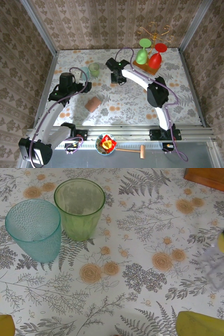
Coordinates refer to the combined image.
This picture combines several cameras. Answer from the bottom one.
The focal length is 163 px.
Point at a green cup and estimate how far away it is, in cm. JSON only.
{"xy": [79, 207], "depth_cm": 31.8}
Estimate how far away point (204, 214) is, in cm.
39.0
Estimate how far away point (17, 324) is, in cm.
26.2
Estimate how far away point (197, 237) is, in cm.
36.0
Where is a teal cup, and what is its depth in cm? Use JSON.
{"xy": [34, 230], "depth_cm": 29.5}
